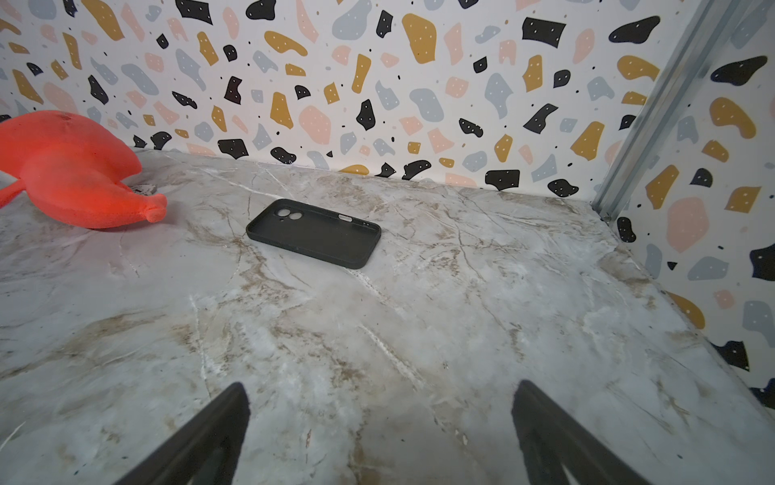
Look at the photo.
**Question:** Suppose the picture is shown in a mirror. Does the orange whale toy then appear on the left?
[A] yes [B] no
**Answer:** [B]

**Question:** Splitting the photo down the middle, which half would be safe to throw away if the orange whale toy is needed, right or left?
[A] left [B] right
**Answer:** [B]

